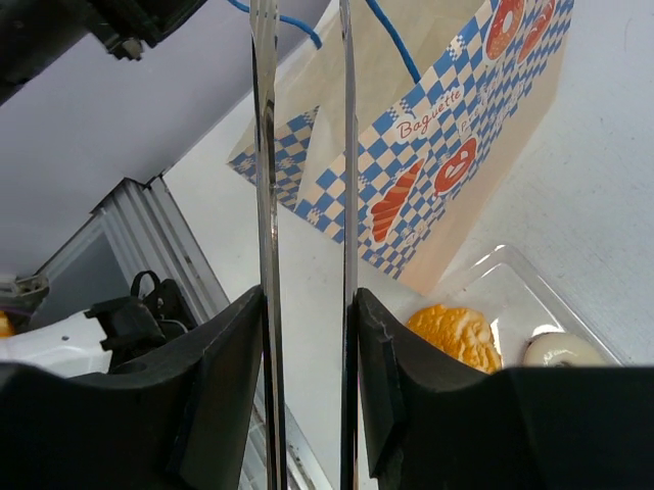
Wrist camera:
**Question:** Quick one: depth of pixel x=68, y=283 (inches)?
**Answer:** 28.1in

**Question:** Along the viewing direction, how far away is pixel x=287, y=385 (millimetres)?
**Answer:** 515mm

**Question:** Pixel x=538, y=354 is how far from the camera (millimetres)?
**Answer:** 391mm

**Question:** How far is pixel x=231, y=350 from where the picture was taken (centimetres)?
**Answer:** 9.4cm

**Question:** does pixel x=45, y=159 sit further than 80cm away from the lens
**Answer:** no

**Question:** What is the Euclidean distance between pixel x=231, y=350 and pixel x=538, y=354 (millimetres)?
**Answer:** 384mm

